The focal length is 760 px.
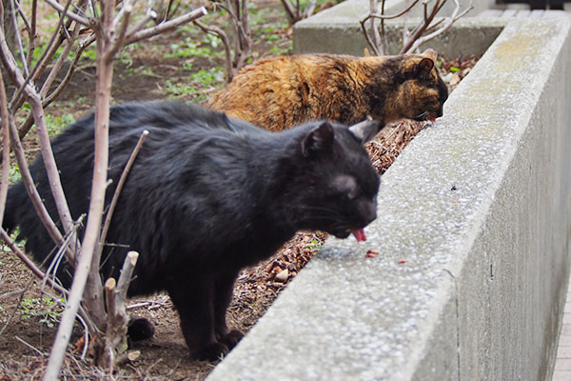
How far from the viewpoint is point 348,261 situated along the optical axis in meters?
2.66

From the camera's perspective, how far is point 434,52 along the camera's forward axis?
20.5 ft

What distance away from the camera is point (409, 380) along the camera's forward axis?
191 centimetres

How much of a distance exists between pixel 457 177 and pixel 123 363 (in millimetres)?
1628

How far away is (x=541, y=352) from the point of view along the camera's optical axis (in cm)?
525

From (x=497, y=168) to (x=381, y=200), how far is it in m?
0.61

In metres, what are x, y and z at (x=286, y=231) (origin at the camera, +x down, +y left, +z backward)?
(0.16, -0.01, -2.87)

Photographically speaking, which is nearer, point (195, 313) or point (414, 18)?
point (195, 313)

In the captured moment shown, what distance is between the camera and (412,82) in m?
5.62

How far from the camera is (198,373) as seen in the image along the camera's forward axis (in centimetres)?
303

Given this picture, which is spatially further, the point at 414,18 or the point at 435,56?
the point at 414,18

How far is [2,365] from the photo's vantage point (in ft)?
8.91

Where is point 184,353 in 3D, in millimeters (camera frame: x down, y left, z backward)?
(704, 437, -3283)

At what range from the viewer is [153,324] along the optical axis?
372 cm

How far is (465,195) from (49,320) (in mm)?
1992

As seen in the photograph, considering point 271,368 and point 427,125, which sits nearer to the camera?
point 271,368

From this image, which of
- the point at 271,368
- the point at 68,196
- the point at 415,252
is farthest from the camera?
the point at 68,196

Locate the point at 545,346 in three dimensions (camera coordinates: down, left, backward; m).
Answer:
(1.14, -1.91, -5.57)

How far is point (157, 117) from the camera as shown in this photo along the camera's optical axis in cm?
336

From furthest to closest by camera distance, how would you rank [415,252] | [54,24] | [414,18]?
[54,24] → [414,18] → [415,252]

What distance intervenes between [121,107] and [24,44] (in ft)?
24.6

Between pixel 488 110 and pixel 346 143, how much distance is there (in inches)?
76.9

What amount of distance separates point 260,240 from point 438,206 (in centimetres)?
75
